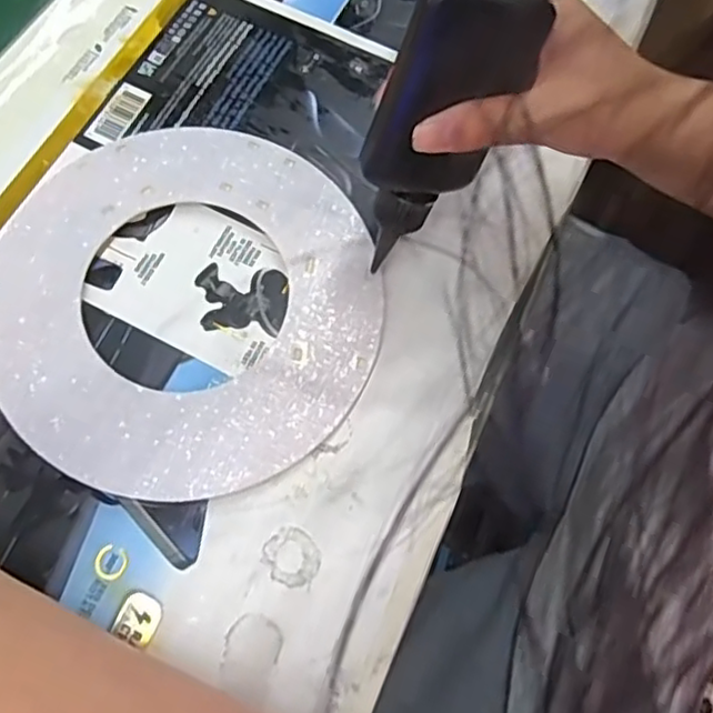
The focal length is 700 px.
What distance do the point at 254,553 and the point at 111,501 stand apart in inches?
2.68

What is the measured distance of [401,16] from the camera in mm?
427

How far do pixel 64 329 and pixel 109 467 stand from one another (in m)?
0.071

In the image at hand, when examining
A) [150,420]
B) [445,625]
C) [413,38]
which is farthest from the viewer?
[445,625]

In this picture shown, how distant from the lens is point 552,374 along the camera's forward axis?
56.6 cm

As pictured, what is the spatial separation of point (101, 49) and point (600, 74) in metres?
0.287

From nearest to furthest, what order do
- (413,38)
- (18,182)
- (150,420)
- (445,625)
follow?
(413,38), (150,420), (18,182), (445,625)

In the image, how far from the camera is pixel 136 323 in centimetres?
34.6

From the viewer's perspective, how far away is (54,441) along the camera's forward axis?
315mm

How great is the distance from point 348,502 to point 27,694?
0.483ft

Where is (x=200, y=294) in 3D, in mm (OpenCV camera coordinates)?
(-81, -32, 355)

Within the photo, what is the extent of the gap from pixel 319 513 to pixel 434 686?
0.225 m

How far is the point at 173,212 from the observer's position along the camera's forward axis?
0.365 meters

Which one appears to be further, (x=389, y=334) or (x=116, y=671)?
(x=389, y=334)

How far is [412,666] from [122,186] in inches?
14.42

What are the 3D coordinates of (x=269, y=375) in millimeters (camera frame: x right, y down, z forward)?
(-42, 8, 339)

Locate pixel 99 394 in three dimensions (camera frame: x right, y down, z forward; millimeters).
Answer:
(-119, 17, 323)

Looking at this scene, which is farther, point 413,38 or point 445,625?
point 445,625

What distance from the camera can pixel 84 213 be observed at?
13.88 inches

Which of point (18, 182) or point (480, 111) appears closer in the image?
point (480, 111)

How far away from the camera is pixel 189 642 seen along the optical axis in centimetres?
30.7

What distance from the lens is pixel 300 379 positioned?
0.340 m

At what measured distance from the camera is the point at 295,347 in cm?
34.4
